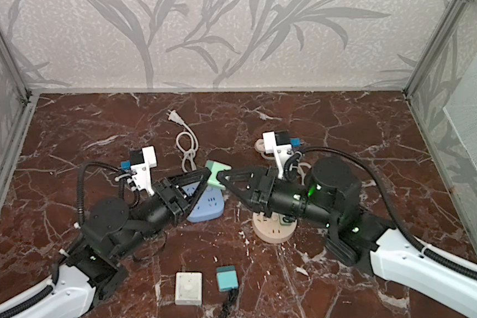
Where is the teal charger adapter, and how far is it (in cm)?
(227, 276), 86.6 cm
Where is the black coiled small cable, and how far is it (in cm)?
(233, 293), 84.2 cm
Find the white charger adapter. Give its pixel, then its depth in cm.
(188, 287), 84.0 cm
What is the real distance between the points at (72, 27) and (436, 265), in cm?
98.6
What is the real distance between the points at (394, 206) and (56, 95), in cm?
99.6
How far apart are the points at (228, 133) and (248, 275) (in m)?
0.40
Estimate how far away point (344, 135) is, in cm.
114.5
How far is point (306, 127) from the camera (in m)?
1.16
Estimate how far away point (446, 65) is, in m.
1.13
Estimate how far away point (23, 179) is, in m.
1.04
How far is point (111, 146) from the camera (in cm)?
111.4
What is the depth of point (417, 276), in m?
0.53
